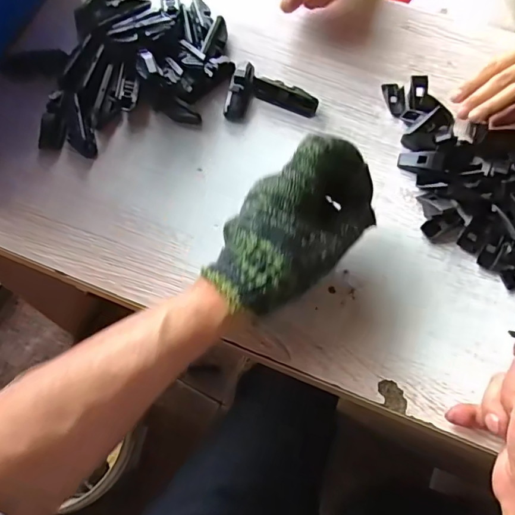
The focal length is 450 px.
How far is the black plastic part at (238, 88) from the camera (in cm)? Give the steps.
Endpoints: (248, 61), (233, 121)
Physical size ≈ 6.5 cm
Size in pixels = sqrt((248 - 233)^2 + (121 - 61)^2) = 62 px
Distance = focal length * physical size / size in pixels = 450 * 6.5 / 62 = 47.2 cm
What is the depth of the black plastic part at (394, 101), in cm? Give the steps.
Endpoints: (393, 83), (397, 118)
Physical size ≈ 3.7 cm
Size in pixels = sqrt((397 - 393)^2 + (118 - 83)^2) = 35 px
Distance = focal length * physical size / size in pixels = 450 * 3.7 / 35 = 47.6 cm
